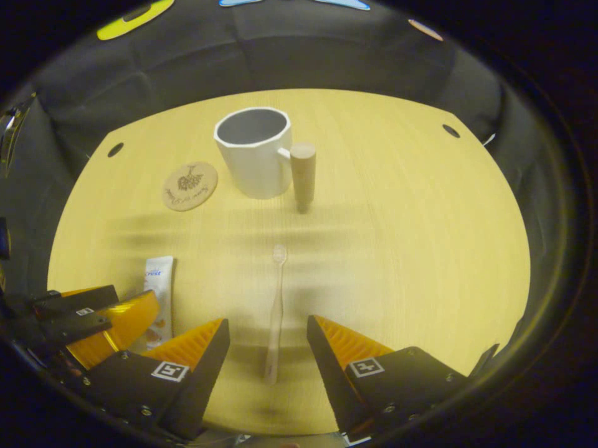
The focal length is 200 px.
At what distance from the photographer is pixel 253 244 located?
0.759 feet

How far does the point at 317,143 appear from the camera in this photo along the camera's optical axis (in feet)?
1.011

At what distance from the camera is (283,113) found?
7.48 inches

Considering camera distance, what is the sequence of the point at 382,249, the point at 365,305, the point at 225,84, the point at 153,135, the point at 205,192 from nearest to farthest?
1. the point at 365,305
2. the point at 382,249
3. the point at 205,192
4. the point at 153,135
5. the point at 225,84

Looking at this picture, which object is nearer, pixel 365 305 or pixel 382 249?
pixel 365 305

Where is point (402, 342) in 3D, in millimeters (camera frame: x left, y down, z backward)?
(-135, 159, -178)

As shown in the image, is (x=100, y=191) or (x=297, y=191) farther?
(x=100, y=191)

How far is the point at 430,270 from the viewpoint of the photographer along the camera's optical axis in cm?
21.8

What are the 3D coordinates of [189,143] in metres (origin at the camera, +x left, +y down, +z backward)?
(0.201, -0.179, -0.310)

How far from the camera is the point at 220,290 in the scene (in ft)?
0.675

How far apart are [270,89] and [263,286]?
1.790ft

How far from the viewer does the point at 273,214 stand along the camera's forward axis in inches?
9.79

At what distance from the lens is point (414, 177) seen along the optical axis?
0.282 meters

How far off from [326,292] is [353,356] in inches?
4.96

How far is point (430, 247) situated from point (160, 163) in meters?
0.471

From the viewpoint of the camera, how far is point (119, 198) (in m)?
0.259

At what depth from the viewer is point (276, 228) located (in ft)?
0.791

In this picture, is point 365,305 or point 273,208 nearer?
point 365,305

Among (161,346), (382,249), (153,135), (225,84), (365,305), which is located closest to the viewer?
(161,346)

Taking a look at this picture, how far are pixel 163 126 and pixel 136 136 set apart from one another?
0.092m

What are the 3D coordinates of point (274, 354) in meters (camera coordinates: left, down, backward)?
(0.020, 0.161, -0.174)

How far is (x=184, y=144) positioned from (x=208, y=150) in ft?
0.238

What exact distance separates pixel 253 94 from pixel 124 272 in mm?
522
